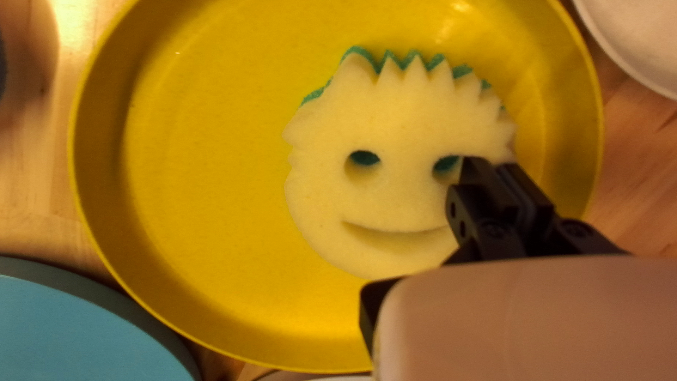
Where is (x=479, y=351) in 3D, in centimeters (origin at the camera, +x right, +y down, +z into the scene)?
(2.4, 2.7, 6.3)

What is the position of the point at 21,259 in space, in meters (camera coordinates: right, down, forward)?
(-0.184, 0.041, 0.219)

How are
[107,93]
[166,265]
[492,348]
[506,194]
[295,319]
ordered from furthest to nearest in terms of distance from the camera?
[295,319] > [166,265] > [107,93] > [506,194] > [492,348]

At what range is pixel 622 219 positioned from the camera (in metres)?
0.222

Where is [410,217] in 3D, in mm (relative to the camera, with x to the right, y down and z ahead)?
(32, 12, 160)

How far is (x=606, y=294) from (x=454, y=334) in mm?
31

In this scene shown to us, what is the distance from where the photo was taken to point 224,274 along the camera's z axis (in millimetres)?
231

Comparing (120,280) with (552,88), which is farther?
(120,280)

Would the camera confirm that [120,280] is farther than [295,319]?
No

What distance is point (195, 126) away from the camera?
0.598 feet

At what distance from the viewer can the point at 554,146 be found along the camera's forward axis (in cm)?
18.8

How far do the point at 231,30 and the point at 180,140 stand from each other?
6.0 cm

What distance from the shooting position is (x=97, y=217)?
18.7 cm

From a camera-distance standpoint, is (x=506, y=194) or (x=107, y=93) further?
(x=107, y=93)

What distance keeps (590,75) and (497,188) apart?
75mm

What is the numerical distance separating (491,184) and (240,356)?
190 millimetres

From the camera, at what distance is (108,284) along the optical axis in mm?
236

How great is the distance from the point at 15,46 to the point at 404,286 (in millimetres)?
196

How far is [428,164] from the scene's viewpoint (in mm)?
149

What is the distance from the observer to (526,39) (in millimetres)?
160

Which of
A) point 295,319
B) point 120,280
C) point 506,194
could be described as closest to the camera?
point 506,194

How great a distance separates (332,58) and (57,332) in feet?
0.848

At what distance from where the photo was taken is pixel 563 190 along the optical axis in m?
0.192
